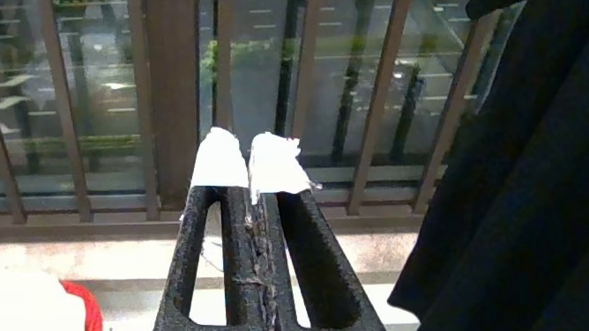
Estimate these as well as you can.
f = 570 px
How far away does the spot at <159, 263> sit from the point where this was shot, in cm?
Roughly 105.1 centimetres.
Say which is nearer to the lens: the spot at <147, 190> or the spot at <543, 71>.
The spot at <543, 71> is the nearer one.
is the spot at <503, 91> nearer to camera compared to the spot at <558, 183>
no
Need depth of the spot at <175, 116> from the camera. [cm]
Somewhere near 93.3 centimetres.
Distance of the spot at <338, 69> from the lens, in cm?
The depth is 92.0 centimetres.
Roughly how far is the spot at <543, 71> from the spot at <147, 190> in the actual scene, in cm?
Estimated: 72.2 centimetres.
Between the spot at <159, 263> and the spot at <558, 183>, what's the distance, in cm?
I'd say 77.6 centimetres.
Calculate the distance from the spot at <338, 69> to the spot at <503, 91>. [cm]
About 43.2 centimetres, straight-line.
